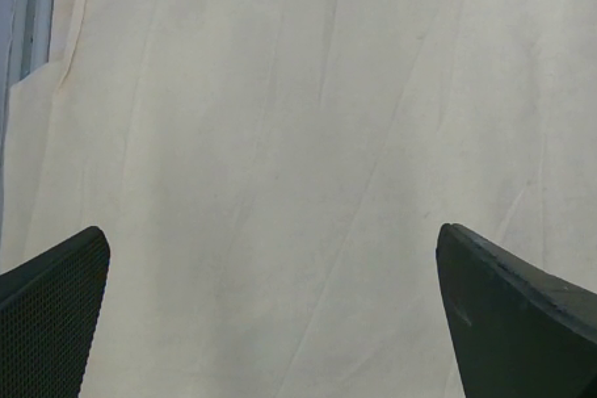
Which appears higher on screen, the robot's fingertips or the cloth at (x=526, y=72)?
In the image, the cloth at (x=526, y=72) appears higher than the robot's fingertips.
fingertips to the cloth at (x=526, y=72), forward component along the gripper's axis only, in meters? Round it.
That'd be 0.18 meters.
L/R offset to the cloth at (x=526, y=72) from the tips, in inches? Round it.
Close to 6 inches right.
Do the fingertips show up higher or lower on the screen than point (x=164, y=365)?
The fingertips are higher in the picture.
